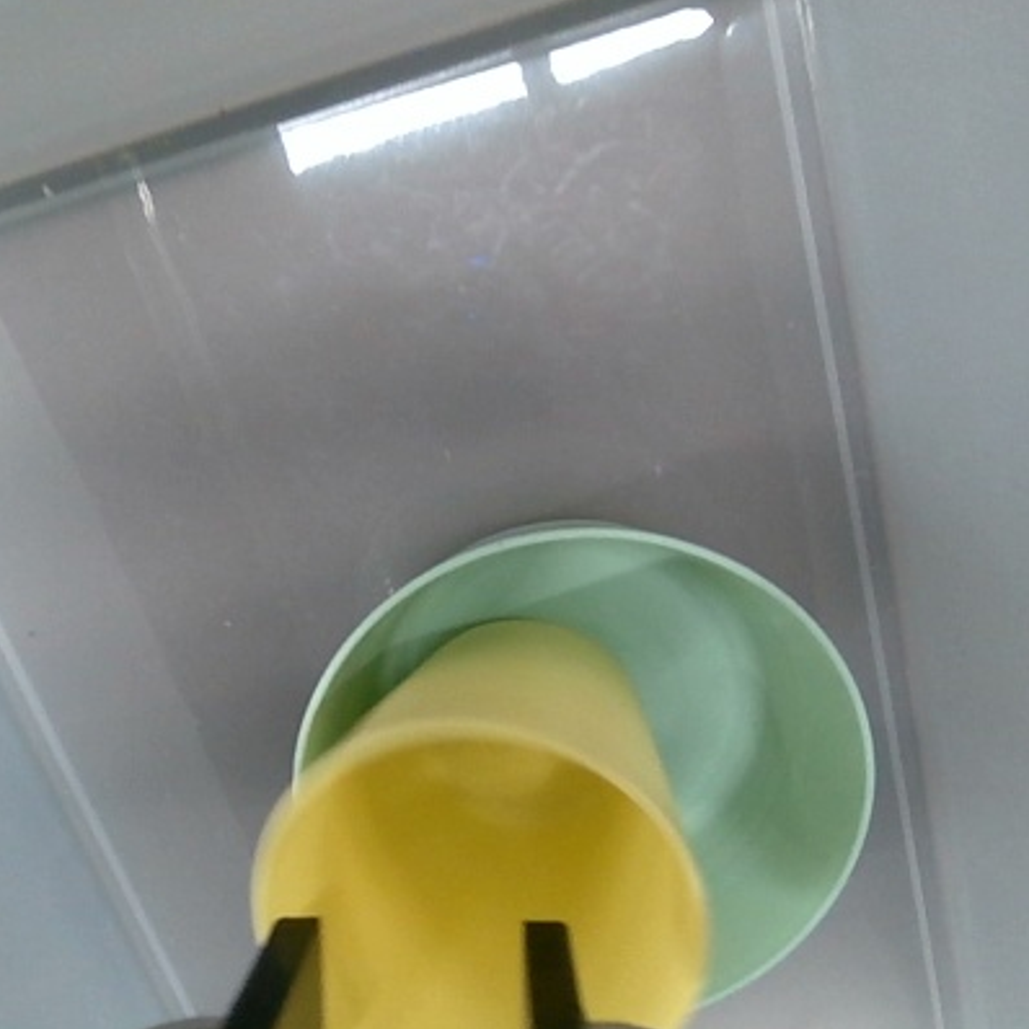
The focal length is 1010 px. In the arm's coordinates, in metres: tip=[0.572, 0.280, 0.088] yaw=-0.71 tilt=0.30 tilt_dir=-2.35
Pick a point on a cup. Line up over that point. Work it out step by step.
Cup: pixel (495, 800)
Spot straight below the gripper: (449, 707)
Gap right in the picture: about 0.011 m
Gap up in the picture: about -0.022 m
Picture right, in the arm's axes = (cos(yaw), sin(yaw)) = (cos(-0.71), sin(-0.71)) = (0.758, -0.652)
Picture up, in the arm's axes = (-sin(yaw), cos(yaw)) = (0.652, 0.758)
Move = gap right * picture right + gap up * picture up = 0.011 * (0.758, -0.652) + (-0.022) * (0.652, 0.758) = (-0.006, -0.024) m
Target = tip + move = (0.572, 0.280) + (-0.006, -0.024) = (0.566, 0.256) m
Distance to move = sqrt((-0.006)^2 + (-0.024)^2) = 0.025 m
Lined up before moving (within 0.02 m)? 0.025 >= 0.02, so no
